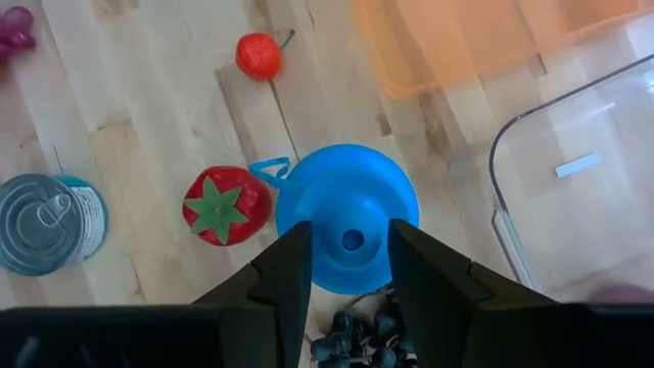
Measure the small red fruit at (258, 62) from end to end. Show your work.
Physical size ≈ 3.6 cm
Opposite edges: (258, 33), (258, 79)
Size in pixels = 79 − 33 = 46 px
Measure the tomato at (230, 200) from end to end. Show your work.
Physical size ≈ 5.8 cm
Opposite edges: (200, 237), (251, 175)
Size in pixels = √((251 − 200)² + (237 − 175)²) = 80 px
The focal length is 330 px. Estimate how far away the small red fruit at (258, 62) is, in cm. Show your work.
Distance = focal length × physical size ÷ size in pixels = 330 × 3.6 ÷ 46 = 25.8 cm
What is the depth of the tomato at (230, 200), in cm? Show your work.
Distance = focal length × physical size ÷ size in pixels = 330 × 5.8 ÷ 80 = 23.9 cm
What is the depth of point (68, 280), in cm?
30.6
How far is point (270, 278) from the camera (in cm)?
6.7
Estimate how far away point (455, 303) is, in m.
0.066
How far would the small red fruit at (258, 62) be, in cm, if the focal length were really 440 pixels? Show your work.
Distance = focal length × physical size ÷ size in pixels = 440 × 3.6 ÷ 46 = 34.4 cm
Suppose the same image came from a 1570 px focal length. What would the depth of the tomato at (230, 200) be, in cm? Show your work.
Distance = focal length × physical size ÷ size in pixels = 1570 × 5.8 ÷ 80 = 113.8 cm
